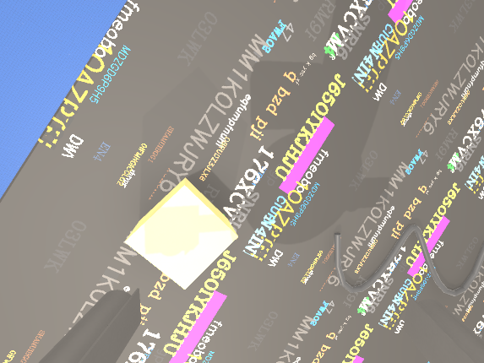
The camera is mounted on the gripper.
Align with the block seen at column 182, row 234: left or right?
Left.
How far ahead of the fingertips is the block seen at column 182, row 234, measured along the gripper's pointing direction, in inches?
2.0 in.
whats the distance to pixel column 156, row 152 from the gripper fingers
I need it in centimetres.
13.4 cm.
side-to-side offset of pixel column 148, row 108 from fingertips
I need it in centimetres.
Left: 8.1 cm.
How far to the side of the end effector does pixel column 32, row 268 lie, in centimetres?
Left: 15.7 cm.
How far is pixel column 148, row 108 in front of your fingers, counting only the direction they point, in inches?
3.7 in.
